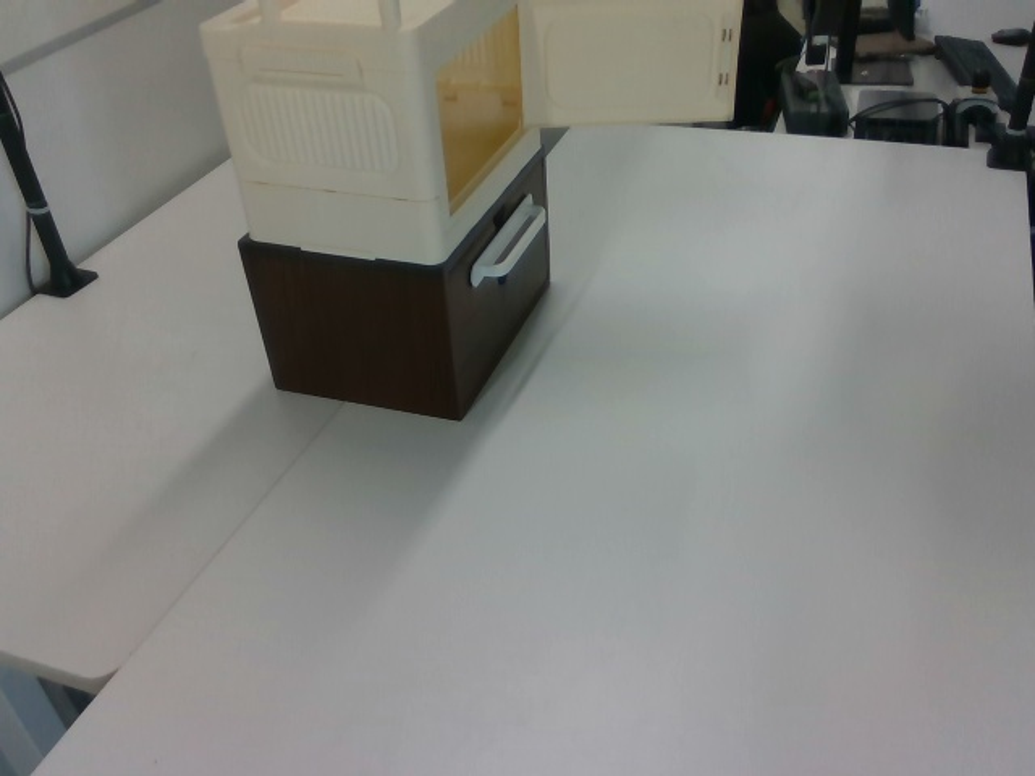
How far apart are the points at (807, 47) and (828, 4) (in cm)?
8.1
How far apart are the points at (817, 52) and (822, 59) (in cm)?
1.0
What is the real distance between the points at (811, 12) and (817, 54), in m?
0.051
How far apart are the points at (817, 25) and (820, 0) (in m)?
0.038
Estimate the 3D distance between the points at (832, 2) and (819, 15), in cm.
2.2
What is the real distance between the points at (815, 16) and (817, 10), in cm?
1.0
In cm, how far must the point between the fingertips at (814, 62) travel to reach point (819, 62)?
0.9
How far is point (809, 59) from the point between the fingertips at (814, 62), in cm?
1.3
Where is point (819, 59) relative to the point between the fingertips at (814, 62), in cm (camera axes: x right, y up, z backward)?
0.1, -0.2, 1.6
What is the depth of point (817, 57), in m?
1.137
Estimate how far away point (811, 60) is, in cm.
114.1
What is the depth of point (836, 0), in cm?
105.5
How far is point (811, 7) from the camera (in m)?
1.102
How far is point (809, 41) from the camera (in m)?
1.133
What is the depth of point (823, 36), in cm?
112.2
